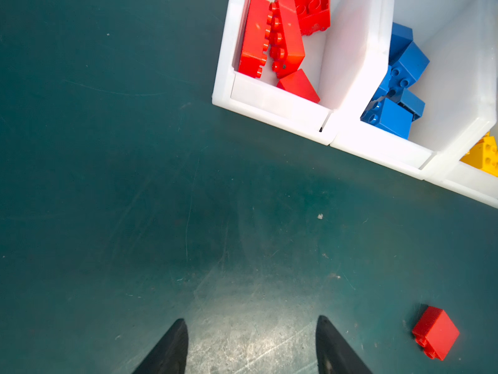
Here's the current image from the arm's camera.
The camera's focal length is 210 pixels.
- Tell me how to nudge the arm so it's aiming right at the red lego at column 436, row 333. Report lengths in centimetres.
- right: 19.6 cm, down: 13.5 cm
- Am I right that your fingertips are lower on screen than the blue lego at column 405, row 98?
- yes
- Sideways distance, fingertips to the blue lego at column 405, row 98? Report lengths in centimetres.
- right: 16.4 cm
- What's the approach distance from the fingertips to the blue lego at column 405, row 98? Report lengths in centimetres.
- ~18.1 cm
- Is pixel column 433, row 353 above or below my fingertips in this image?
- below
